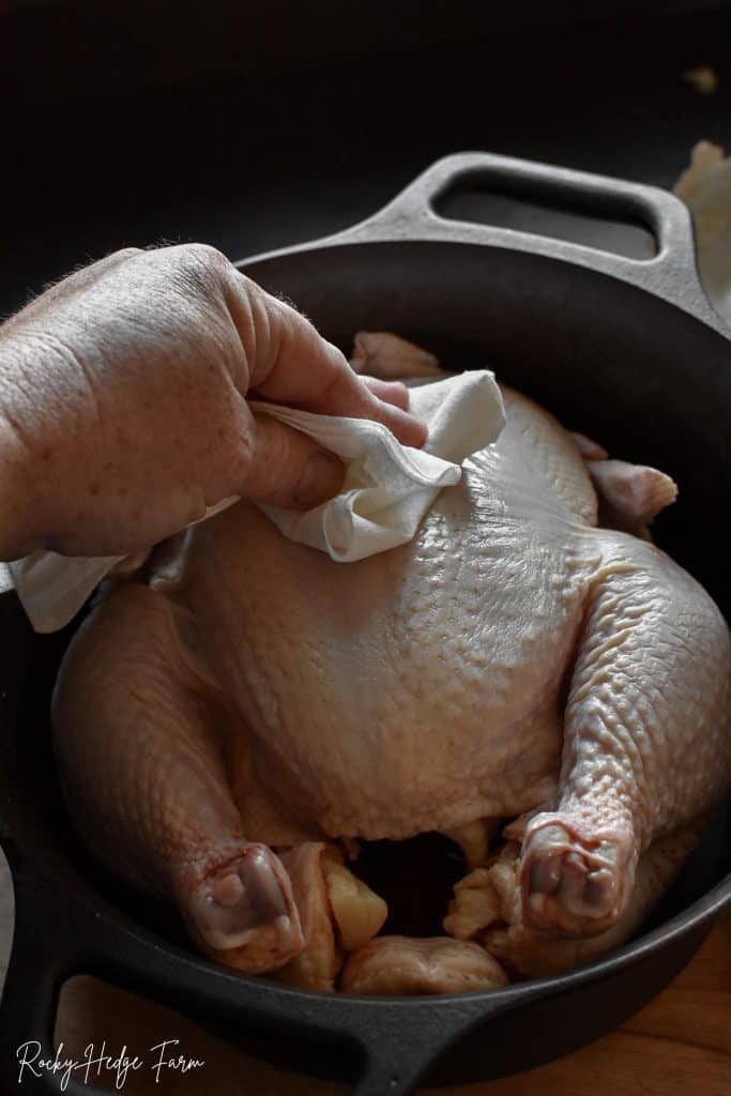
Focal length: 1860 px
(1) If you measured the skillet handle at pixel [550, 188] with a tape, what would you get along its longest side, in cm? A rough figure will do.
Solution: 16 cm
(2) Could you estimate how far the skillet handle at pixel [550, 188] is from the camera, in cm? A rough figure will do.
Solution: 77 cm
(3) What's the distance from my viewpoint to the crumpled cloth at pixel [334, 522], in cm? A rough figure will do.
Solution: 61 cm
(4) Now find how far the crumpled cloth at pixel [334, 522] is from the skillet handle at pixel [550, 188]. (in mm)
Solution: 236 mm
